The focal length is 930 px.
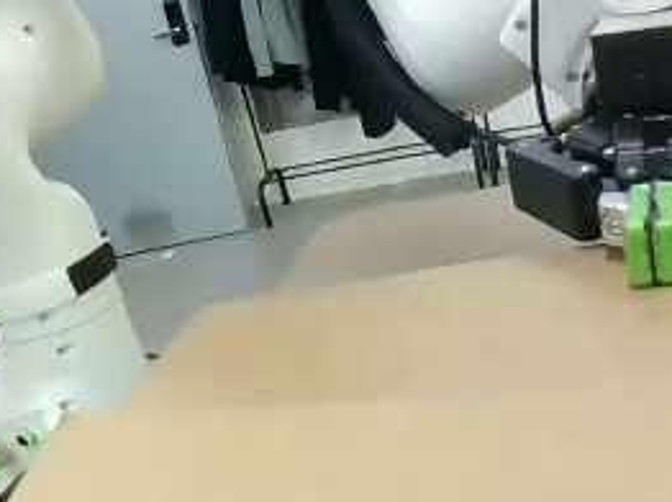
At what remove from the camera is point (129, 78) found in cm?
393.1

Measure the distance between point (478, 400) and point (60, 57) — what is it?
1.844 ft

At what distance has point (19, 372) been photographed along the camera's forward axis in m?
0.70

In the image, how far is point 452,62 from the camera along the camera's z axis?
516 millimetres

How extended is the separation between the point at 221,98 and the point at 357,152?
67.5cm

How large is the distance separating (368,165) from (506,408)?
4068mm

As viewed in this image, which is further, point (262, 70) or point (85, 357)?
point (262, 70)

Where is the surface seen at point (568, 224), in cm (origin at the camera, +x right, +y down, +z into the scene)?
(8.7, -1.1, 33.6)

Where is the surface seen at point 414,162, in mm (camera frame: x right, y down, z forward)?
(359, -409, 4195)

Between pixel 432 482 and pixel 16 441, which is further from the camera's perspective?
pixel 16 441

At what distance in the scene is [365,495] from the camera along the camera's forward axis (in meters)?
0.19

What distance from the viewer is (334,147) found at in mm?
4257

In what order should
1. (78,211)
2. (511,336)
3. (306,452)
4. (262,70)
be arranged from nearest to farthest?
(306,452)
(511,336)
(78,211)
(262,70)

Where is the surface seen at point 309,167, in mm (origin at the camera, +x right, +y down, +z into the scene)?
(-127, -395, 4314)

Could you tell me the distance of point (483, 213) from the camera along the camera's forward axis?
2.451 feet

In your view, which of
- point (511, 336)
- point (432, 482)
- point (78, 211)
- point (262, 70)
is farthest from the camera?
point (262, 70)

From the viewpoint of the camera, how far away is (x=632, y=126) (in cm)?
35.9

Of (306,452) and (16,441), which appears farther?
(16,441)

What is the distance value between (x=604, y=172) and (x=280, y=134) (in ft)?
13.12

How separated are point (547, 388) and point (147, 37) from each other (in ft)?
12.72

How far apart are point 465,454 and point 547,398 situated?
0.03 m

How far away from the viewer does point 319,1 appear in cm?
387.2

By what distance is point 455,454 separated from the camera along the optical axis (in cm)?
19.2
